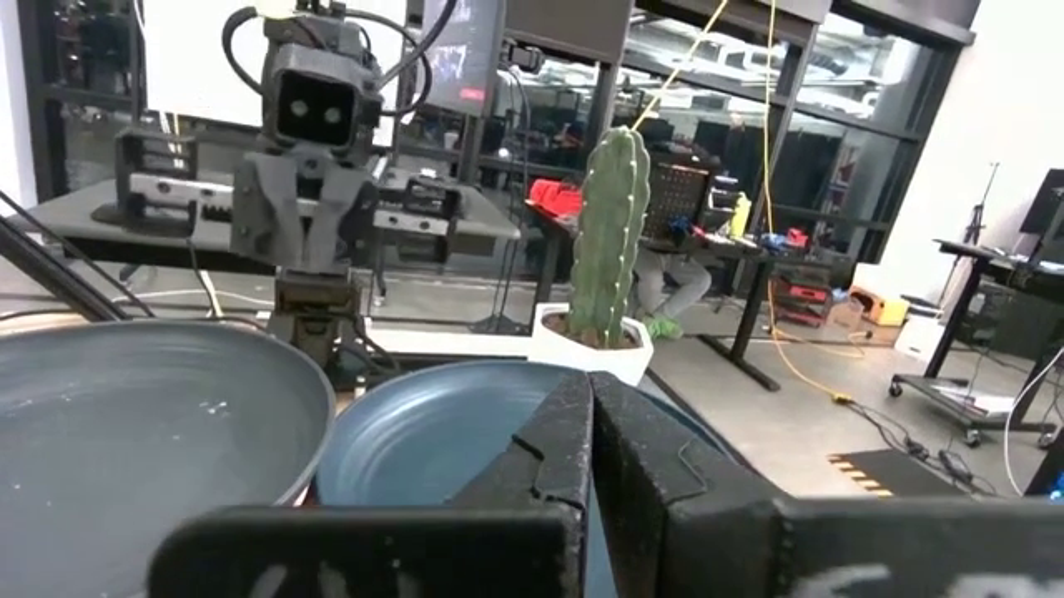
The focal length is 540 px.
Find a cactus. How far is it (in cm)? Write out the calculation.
Location: (615, 191)
Edges: (579, 231), (636, 242)
Size in pixels = sqrt((636 - 579)^2 + (242 - 231)^2) = 58 px
Real size: about 6.0 cm
Depth = focal length * real size / size in pixels = 540 * 6.0 / 58 = 55.9 cm
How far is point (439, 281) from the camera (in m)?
3.555
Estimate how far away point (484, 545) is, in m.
0.035
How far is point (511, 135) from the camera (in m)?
3.474
